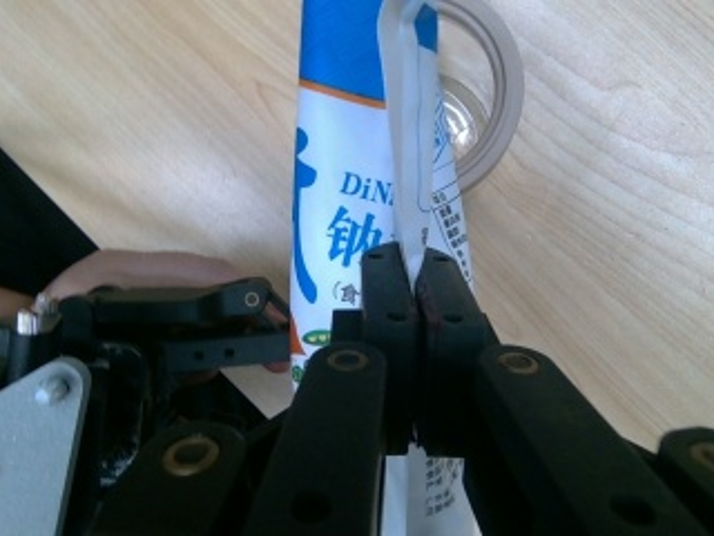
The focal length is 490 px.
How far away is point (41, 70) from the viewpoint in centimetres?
30.0

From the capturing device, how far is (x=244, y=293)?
158 millimetres

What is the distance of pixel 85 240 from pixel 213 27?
0.162m

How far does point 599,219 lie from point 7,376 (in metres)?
0.251

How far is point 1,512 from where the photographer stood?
10.6 centimetres

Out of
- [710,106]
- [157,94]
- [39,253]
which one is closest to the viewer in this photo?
[710,106]

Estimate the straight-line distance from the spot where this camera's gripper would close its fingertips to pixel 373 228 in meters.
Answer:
0.022

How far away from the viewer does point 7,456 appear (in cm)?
10.7

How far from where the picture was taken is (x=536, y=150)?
0.818 feet

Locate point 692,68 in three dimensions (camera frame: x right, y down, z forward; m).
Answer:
(0.165, -0.098, 0.234)

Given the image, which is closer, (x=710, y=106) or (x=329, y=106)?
(x=329, y=106)

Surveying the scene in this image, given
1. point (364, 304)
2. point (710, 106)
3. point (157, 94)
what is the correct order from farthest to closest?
point (157, 94) → point (710, 106) → point (364, 304)

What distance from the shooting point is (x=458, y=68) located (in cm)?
25.4

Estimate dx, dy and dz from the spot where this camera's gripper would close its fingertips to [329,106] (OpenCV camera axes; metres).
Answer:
(-0.017, -0.045, 0.002)

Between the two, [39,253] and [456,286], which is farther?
[39,253]

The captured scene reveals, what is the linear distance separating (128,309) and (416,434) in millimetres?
109

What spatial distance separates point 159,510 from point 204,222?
252 mm

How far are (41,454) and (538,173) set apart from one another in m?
0.235

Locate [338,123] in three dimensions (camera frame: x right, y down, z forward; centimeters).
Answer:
(-0.4, -3.4, 11.5)

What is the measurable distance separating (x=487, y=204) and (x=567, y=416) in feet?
0.674

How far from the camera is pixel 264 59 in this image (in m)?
0.273

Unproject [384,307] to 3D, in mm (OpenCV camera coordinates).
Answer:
(5, 7, 85)

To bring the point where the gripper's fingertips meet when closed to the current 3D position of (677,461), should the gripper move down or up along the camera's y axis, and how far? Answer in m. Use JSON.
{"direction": "down", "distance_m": 0.016}

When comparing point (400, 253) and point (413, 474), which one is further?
point (400, 253)

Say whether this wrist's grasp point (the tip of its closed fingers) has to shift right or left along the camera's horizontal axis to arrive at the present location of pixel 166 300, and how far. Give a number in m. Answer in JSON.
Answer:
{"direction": "left", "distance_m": 0.071}

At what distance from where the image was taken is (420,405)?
0.275 feet

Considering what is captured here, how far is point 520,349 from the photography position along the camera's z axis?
7.7cm
